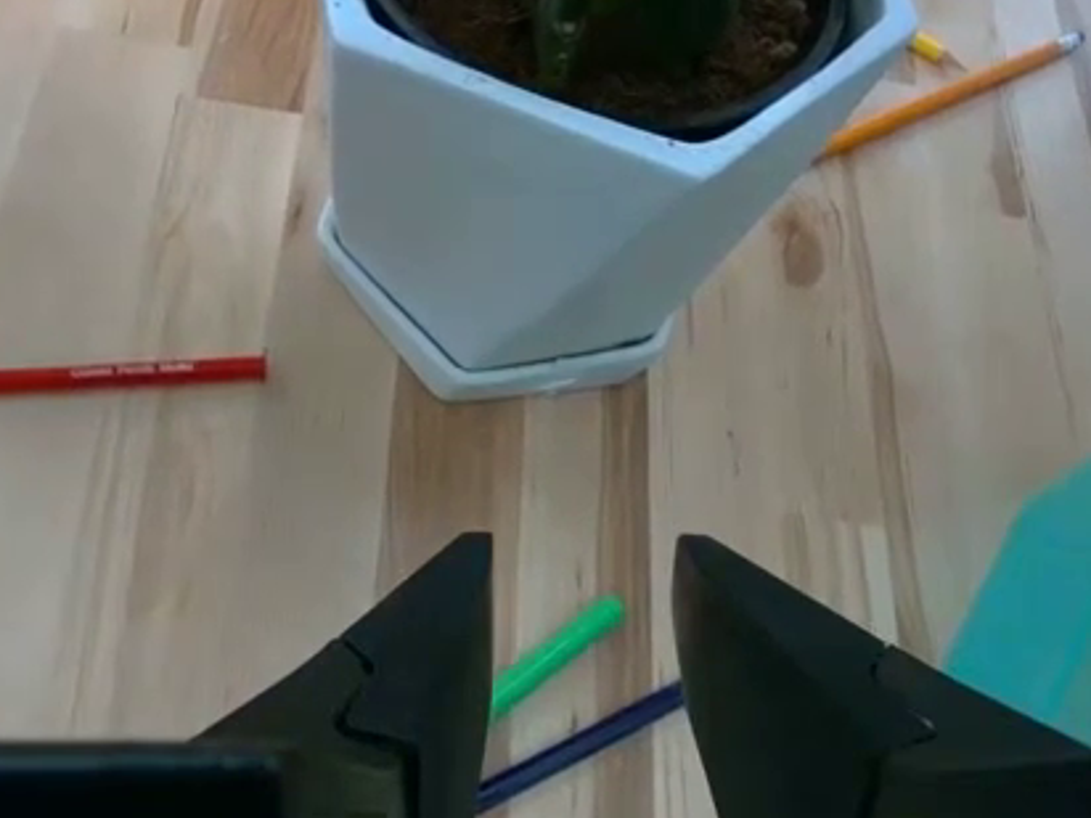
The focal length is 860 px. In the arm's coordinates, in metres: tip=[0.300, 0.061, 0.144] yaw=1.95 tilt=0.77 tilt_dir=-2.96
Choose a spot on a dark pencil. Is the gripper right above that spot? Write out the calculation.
Dark pencil: at (522, 776)
Going straight down, the gripper lands at: (459, 698)
Gap right in the picture ≈ 0.018 m
Gap up in the picture ≈ -0.021 m
Picture right, in the arm's axes = (cos(yaw), sin(yaw)) = (cos(1.95), sin(1.95)) = (-0.370, 0.929)
Picture up, in the arm's axes = (-sin(yaw), cos(yaw)) = (-0.929, -0.370)
Move = gap right × picture right + gap up × picture up = 0.018 × (-0.370, 0.929) + (-0.021) × (-0.929, -0.370) = (0.013, 0.024) m
Target = tip + move = (0.300, 0.061) + (0.013, 0.024) = (0.313, 0.085) m
Length of the move = √(0.013² + 0.024²) = 0.027 m
Lined up (within 0.02 m)? 0.027 ≥ 0.02, so no
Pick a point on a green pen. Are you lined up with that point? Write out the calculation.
Green pen: at (546, 660)
Going straight down, the gripper lands at: (459, 698)
Gap right in the picture ≈ 0.025 m
Gap up in the picture ≈ 0.012 m
Picture right, in the arm's axes = (cos(yaw), sin(yaw)) = (cos(1.95), sin(1.95)) = (-0.370, 0.929)
Picture up, in the arm's axes = (-sin(yaw), cos(yaw)) = (-0.929, -0.370)
Move = gap right × picture right + gap up × picture up = 0.025 × (-0.370, 0.929) + 0.012 × (-0.929, -0.370) = (-0.020, 0.019) m
Target = tip + move = (0.300, 0.061) + (-0.020, 0.019) = (0.280, 0.080) m
Length of the move = √((-0.020)² + 0.019²) = 0.028 m
Lined up (within 0.02 m)? 0.028 ≥ 0.02, so no
